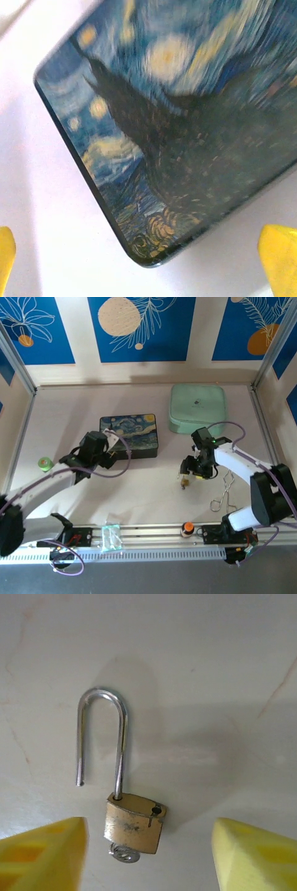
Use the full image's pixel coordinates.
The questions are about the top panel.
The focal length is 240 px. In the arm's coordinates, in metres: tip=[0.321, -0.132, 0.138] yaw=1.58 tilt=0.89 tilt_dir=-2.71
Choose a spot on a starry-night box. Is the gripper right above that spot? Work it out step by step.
Starry-night box: at (199, 142)
Going straight down, the gripper lands at: (168, 234)
Error right in the picture ≈ 0.020 m
Error up in the picture ≈ 0.046 m
Picture right, in the arm's axes = (cos(yaw), sin(yaw)) = (cos(1.58), sin(1.58)) = (-0.009, 1.000)
Picture up, in the arm's axes = (-sin(yaw), cos(yaw)) = (-1.000, -0.009)
Move = error right · picture right + error up · picture up = 0.020 · (-0.009, 1.000) + 0.046 · (-1.000, -0.009) = (-0.046, 0.020) m
New position = tip + move = (0.321, -0.132) + (-0.046, 0.020) = (0.275, -0.112) m
Distance to move = √((-0.046)² + 0.020²) = 0.050 m
Lined up (within 0.02 m)? 0.050 ≥ 0.02, so no
